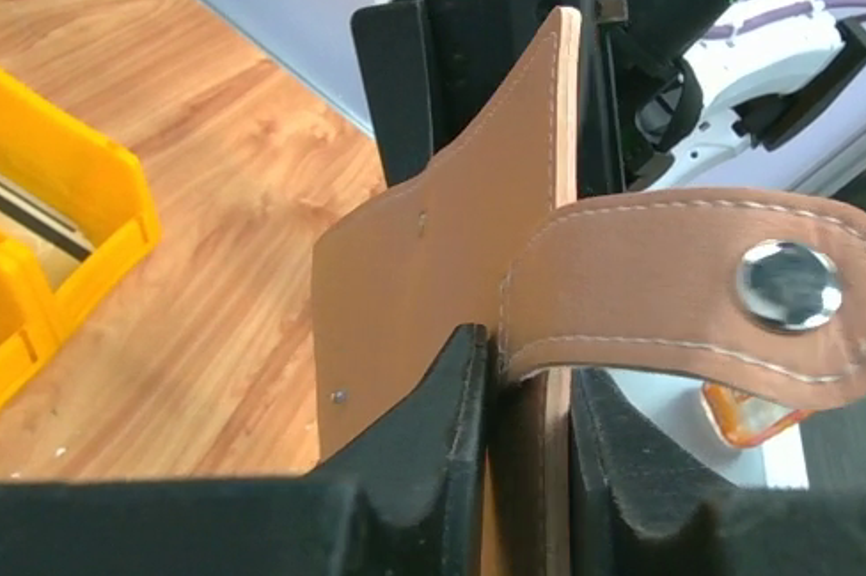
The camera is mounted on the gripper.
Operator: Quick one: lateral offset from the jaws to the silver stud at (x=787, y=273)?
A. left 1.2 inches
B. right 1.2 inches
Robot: B. right 1.2 inches
